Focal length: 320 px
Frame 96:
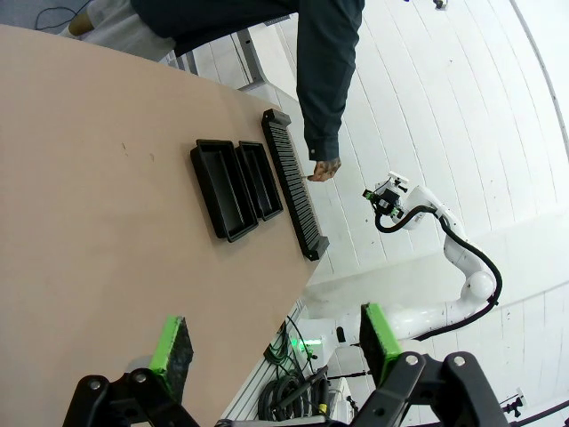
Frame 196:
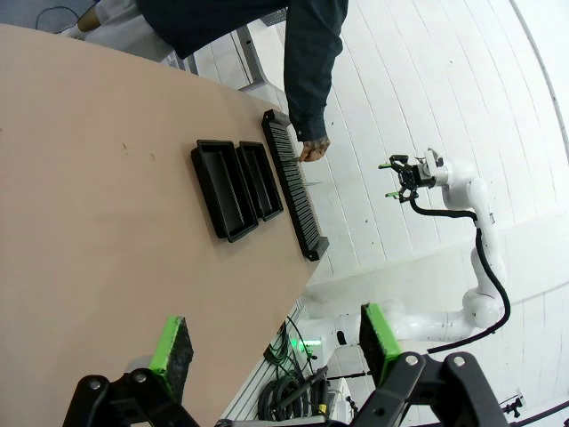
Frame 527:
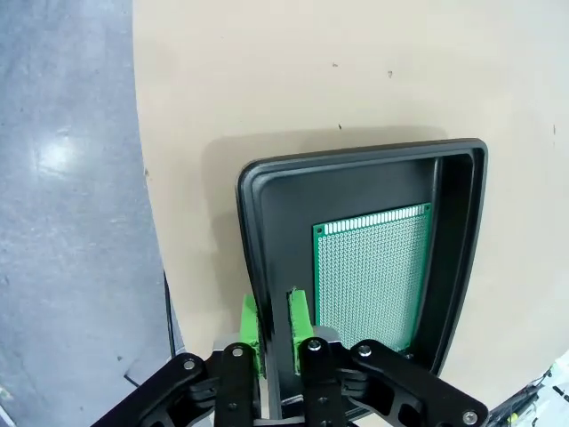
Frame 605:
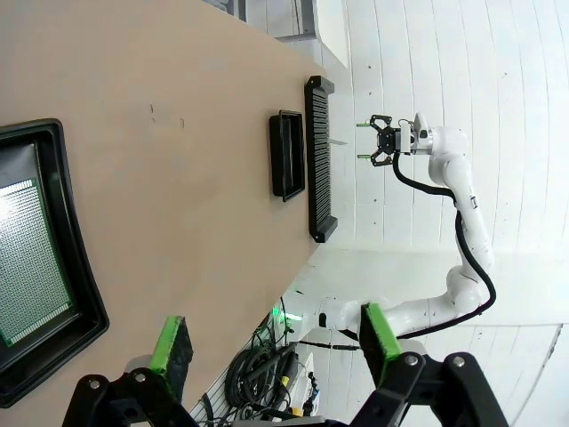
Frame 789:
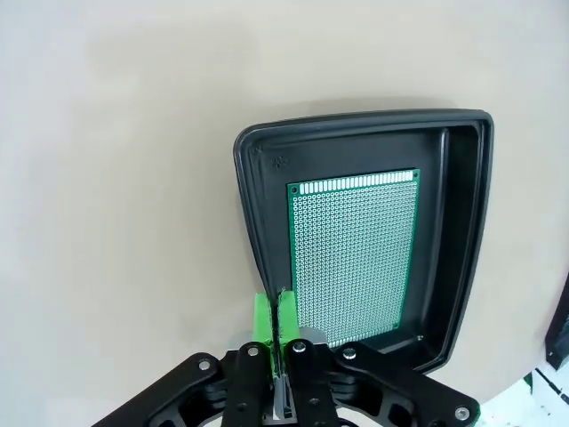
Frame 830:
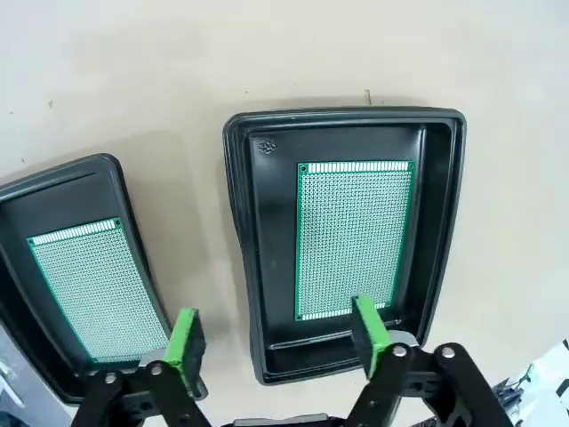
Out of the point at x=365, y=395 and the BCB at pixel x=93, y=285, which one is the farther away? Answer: BCB at pixel x=93, y=285
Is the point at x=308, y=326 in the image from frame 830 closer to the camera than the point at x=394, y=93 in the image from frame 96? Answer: yes
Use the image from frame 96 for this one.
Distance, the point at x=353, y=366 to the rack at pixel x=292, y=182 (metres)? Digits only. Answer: 1.75
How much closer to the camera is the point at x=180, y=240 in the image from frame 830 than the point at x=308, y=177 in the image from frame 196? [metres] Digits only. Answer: 1.98
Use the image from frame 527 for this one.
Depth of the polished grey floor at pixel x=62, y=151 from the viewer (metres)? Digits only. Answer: 0.78
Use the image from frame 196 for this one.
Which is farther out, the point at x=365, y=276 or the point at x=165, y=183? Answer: point at x=365, y=276
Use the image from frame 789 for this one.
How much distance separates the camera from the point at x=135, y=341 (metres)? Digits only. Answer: 0.17
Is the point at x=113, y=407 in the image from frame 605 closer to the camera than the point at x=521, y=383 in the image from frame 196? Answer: yes
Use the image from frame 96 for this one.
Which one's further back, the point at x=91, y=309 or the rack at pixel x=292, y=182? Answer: rack at pixel x=292, y=182
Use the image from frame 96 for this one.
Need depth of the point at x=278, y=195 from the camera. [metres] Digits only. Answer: 0.84
